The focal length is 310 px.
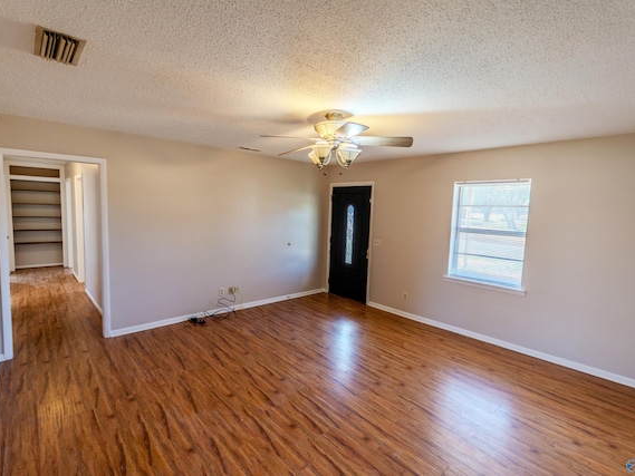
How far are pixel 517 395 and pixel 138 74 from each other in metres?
3.98

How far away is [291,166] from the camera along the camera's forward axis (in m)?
5.35

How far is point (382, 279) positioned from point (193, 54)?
4184mm

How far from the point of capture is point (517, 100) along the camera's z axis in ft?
7.36

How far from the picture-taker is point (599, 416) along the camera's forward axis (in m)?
2.58

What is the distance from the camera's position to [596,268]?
3214 mm

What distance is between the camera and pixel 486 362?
3437mm

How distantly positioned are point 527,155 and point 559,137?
40 centimetres

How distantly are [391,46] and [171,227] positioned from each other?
11.6 ft

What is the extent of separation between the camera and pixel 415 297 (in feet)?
15.3

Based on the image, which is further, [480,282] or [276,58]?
[480,282]

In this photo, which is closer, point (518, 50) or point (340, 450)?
point (518, 50)

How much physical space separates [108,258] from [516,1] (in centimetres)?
424

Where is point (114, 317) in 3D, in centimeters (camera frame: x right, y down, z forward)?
(-248, 96, 377)

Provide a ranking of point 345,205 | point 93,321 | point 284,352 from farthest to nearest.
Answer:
point 345,205 → point 93,321 → point 284,352

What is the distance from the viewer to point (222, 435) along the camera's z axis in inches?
88.0

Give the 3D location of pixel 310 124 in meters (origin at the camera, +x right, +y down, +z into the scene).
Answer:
(-0.07, -1.09, 2.98)

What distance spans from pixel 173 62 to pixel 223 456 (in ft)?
8.18

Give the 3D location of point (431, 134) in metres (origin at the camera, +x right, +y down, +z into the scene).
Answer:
(1.18, -1.08, 3.22)

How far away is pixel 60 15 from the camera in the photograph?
1.37 m

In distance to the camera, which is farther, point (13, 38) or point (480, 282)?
point (480, 282)

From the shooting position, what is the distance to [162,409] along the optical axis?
248cm

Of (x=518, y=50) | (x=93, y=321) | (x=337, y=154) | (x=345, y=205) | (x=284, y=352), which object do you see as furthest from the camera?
(x=345, y=205)
